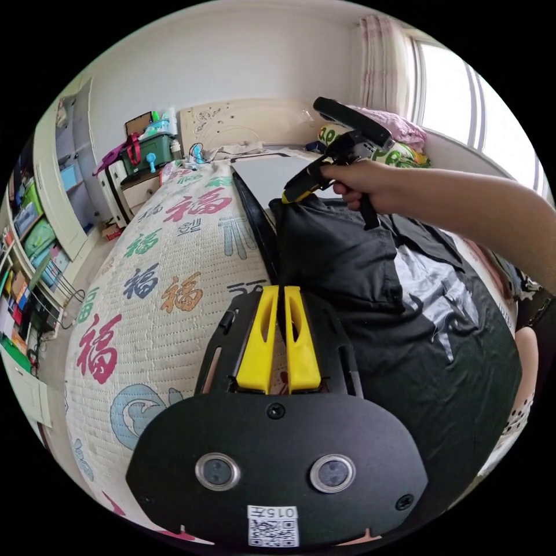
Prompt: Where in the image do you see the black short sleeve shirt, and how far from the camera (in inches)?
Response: (x=370, y=301), 8 in

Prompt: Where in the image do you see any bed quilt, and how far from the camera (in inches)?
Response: (x=150, y=289), 9 in

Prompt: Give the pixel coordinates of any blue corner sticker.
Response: No blue corner sticker in view, so I can't say.

